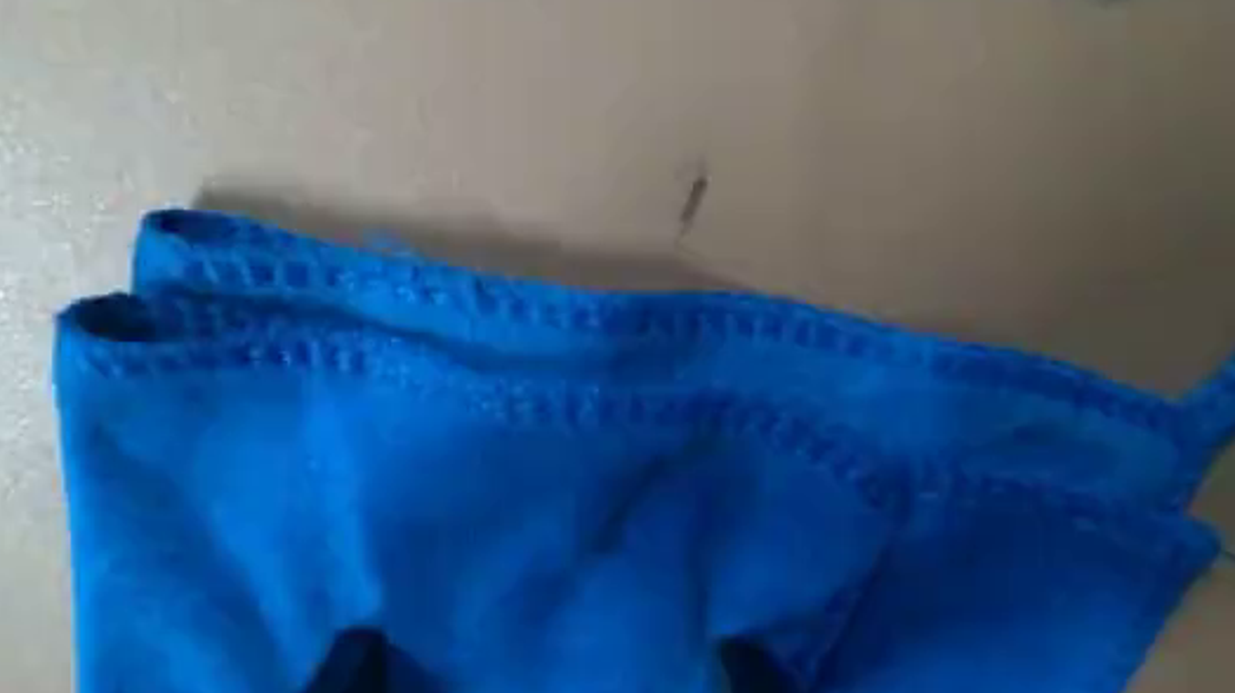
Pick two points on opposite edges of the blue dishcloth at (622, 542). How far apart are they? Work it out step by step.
Physical span ≈ 16.9 cm
Edge pixels: (76, 582), (1183, 502)
Span in the image = √((1183 - 76)² + (582 - 502)²) = 1110 px
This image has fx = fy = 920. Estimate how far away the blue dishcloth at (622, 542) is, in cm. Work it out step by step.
Depth = focal length × physical span / span in the image = 920 × 16.9 / 1110 = 14.0 cm
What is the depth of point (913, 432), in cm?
13.1
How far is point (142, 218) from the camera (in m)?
0.132
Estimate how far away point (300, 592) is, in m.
0.141
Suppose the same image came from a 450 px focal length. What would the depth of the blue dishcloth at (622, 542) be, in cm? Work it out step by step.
Depth = focal length × physical span / span in the image = 450 × 16.9 / 1110 = 6.9 cm
